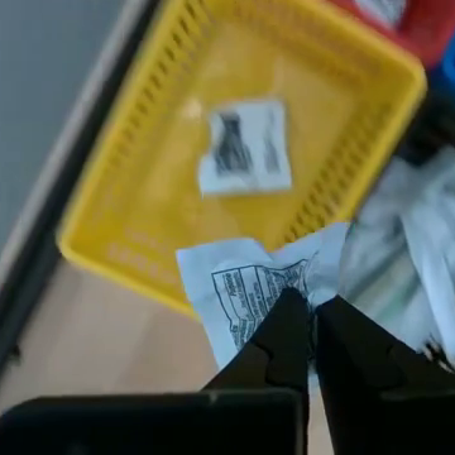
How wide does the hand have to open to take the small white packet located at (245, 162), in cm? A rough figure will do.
In reality, the small white packet located at (245, 162) is 4 centimetres wide.
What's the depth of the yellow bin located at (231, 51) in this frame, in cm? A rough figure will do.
The z-distance from the camera to the yellow bin located at (231, 51) is 22 centimetres.
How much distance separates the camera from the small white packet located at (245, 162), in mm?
The distance from the camera to the small white packet located at (245, 162) is 226 millimetres.
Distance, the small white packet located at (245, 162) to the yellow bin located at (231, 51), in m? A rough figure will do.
Going straight from the small white packet located at (245, 162) to the yellow bin located at (231, 51) covers 0.06 metres.
